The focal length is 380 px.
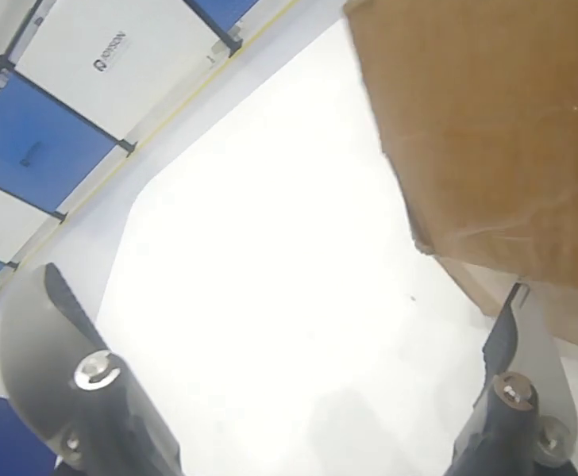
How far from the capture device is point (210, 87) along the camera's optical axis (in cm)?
324.7

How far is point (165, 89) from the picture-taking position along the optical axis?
11.890ft

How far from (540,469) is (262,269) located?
0.892ft

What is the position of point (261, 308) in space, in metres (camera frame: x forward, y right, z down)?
(0.307, -0.022, 0.057)

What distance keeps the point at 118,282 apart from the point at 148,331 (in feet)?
0.532

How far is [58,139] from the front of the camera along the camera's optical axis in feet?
12.530

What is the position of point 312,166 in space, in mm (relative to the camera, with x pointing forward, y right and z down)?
(359, 22, -66)

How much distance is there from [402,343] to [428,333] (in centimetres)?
1.6

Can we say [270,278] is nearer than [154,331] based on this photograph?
Yes

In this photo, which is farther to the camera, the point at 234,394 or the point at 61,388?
the point at 234,394

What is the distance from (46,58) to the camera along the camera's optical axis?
3.195 m

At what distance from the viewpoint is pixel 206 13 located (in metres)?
3.071

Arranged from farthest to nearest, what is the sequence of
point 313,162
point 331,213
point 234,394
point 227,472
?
point 313,162 → point 331,213 → point 234,394 → point 227,472

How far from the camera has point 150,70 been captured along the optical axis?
343.2 cm

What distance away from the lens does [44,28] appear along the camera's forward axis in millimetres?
3007

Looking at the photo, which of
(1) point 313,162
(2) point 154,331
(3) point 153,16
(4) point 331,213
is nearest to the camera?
(4) point 331,213

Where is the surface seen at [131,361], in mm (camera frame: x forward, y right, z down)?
(409, -171, 134)

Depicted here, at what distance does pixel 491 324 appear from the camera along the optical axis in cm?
17.9

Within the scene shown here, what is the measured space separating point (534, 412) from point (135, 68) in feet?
12.752

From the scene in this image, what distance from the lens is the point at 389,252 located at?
24.7 centimetres

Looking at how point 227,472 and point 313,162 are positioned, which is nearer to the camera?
point 227,472

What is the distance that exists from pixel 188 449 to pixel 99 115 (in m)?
4.067

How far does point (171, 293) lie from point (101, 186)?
13.824ft
